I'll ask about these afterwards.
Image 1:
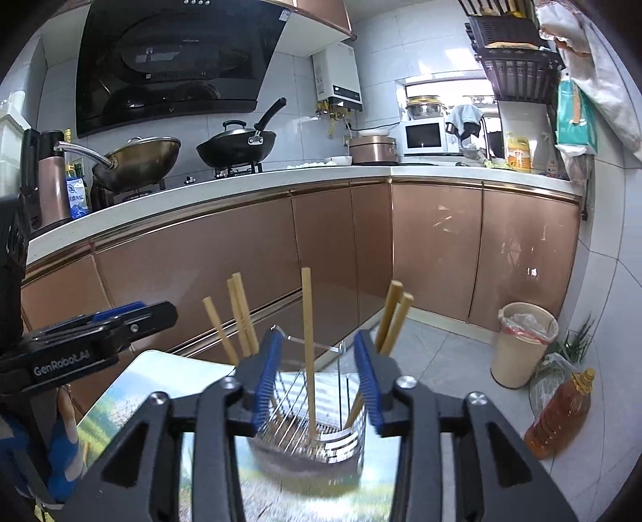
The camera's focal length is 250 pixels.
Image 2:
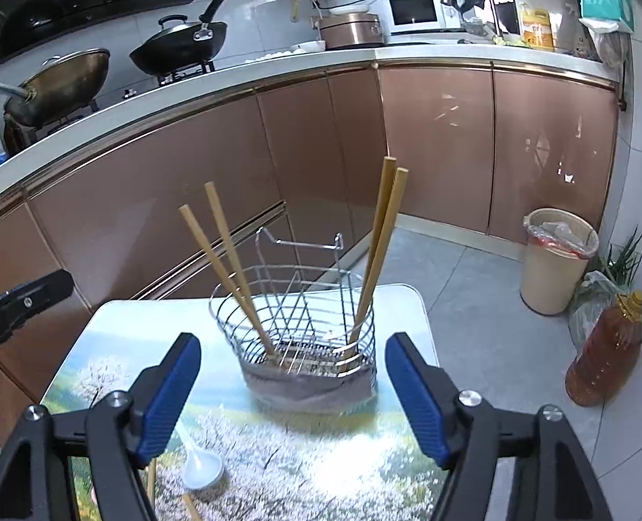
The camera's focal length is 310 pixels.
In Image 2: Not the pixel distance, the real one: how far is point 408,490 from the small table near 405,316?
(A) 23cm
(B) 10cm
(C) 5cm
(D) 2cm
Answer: A
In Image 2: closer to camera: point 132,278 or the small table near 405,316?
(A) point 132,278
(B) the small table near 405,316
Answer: B
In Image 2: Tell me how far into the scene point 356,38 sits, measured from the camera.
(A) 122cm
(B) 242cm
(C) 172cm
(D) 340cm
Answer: A
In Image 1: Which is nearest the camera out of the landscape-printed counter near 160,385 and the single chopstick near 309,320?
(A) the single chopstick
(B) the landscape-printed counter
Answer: A
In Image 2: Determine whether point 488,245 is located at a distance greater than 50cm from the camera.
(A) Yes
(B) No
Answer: A
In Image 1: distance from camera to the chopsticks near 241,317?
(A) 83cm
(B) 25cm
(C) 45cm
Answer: B
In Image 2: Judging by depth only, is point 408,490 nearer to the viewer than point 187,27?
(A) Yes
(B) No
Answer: A
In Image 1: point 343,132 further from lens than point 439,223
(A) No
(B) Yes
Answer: B
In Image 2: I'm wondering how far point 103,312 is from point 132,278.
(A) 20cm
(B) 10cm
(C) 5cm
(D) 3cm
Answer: B
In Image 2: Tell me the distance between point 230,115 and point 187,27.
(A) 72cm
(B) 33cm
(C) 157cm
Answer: B
